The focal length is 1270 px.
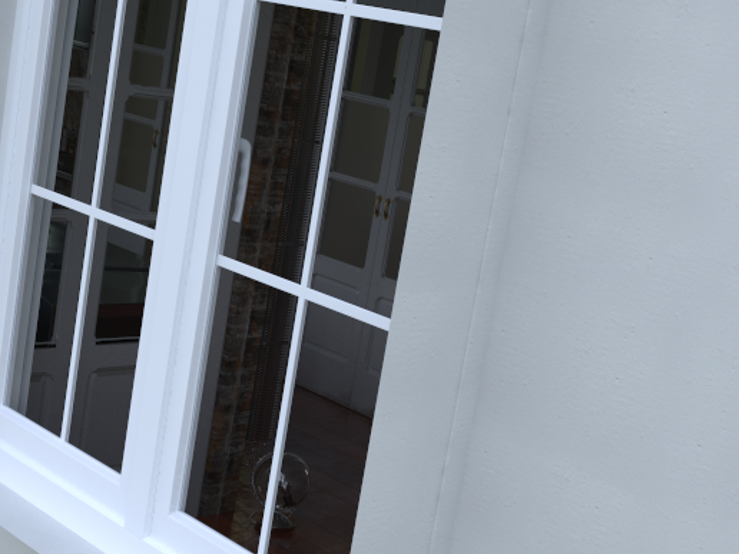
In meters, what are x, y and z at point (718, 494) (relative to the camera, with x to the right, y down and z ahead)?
(0.55, 0.34, 1.95)

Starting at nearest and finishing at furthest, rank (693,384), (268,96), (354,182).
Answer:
1. (693,384)
2. (268,96)
3. (354,182)

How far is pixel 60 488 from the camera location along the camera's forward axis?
9.91 ft

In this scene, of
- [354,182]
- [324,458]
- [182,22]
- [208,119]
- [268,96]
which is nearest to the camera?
[208,119]

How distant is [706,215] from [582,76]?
34 centimetres

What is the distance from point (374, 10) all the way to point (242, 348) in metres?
2.71

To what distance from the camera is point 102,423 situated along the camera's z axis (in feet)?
15.0

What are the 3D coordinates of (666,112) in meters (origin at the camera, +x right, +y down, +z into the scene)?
(0.48, -0.27, 2.01)

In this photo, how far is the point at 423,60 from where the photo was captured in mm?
6298

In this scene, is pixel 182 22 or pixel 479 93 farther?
pixel 182 22

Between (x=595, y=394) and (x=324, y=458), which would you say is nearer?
(x=595, y=394)

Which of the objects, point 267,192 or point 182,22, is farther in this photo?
point 267,192

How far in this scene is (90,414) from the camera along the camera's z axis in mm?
4522

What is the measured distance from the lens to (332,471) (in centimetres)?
570

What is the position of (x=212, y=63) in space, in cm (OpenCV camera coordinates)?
(-32, -43, 261)

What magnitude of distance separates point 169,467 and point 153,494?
0.08 meters

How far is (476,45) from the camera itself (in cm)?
206

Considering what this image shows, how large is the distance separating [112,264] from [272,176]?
70 centimetres

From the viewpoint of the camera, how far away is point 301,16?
15.4 feet

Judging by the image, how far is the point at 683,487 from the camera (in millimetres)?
1992

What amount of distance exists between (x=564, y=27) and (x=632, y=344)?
55cm

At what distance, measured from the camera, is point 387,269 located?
650 cm

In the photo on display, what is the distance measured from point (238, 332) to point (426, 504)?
8.73ft
